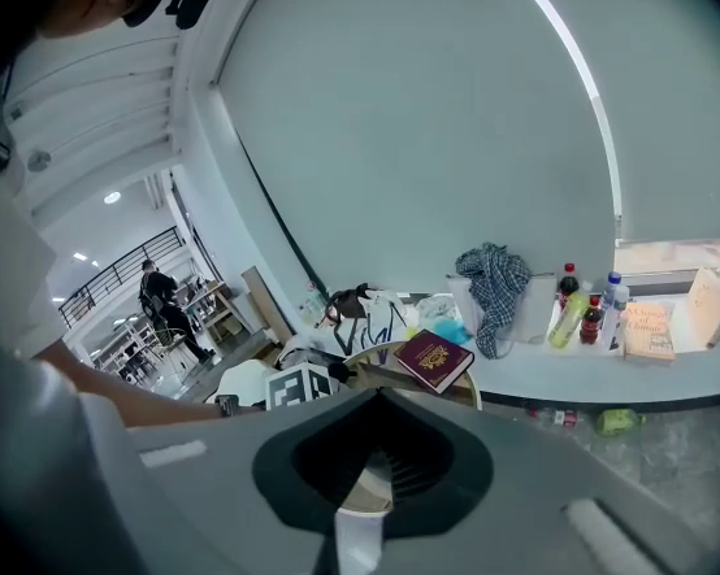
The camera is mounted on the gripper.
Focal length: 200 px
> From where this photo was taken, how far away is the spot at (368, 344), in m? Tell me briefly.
The spot at (368, 344) sits 1.030 m from the camera.
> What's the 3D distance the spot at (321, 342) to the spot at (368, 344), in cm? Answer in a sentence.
The vector from the spot at (321, 342) to the spot at (368, 344) has a length of 57.8 cm.
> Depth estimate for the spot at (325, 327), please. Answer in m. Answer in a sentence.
Measured from the camera, the spot at (325, 327) is 1.357 m away.
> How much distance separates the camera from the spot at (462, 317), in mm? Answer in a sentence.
The spot at (462, 317) has a depth from the camera of 705 mm.
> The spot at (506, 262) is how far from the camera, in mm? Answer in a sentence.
Looking through the camera, the spot at (506, 262) is about 454 mm away.
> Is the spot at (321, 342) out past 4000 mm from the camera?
no
